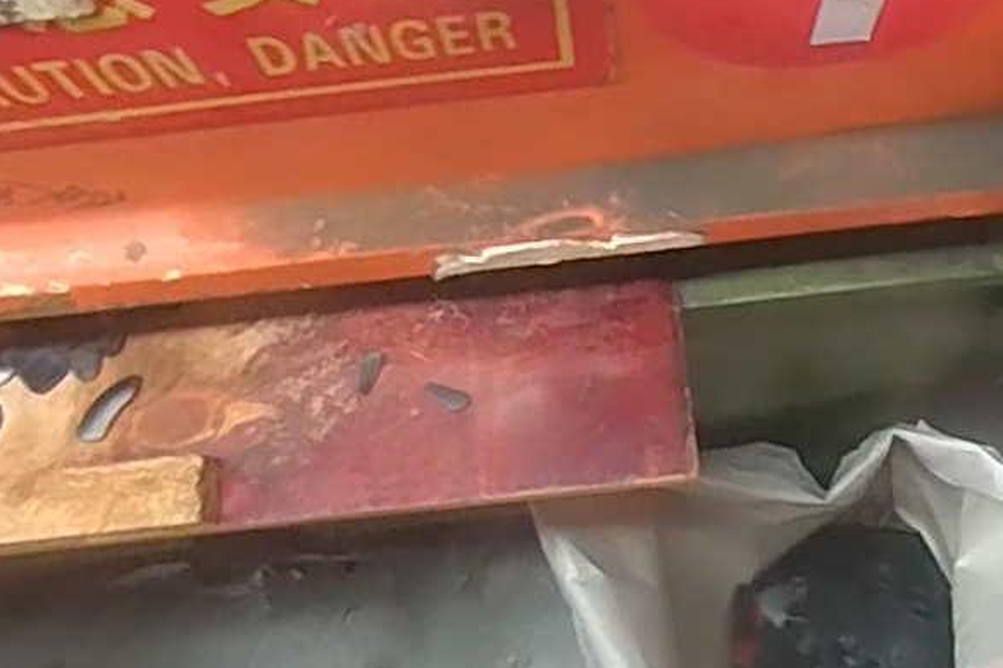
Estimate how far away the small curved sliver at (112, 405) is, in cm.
51.1
